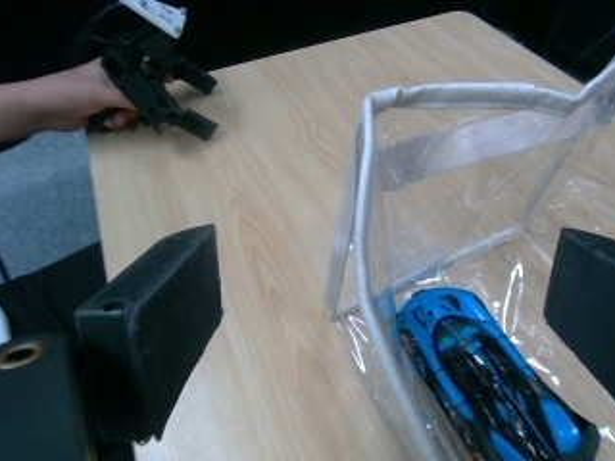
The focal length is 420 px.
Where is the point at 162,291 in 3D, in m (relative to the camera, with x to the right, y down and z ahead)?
(-0.024, 0.010, 0.073)

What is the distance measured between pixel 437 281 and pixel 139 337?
315 millimetres

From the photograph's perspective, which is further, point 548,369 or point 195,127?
point 195,127

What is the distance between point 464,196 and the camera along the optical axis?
1.336ft

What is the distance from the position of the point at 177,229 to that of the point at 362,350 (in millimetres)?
210

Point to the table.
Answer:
[281, 123]

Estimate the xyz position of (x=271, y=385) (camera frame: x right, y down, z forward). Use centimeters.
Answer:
(-2.5, 11.2, 30.6)

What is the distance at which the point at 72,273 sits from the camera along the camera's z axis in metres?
0.44

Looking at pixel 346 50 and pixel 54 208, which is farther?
pixel 54 208

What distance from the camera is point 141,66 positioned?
1.457 feet

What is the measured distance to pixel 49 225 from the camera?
1.25 meters

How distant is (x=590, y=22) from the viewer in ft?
4.14

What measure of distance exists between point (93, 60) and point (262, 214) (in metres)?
0.26

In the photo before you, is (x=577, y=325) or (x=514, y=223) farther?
(x=514, y=223)

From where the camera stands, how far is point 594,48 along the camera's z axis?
50.31 inches

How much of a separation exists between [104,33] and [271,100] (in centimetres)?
19.1

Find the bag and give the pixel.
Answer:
[473,193]

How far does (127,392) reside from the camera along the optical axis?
6.7 centimetres

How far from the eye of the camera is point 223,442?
284 mm
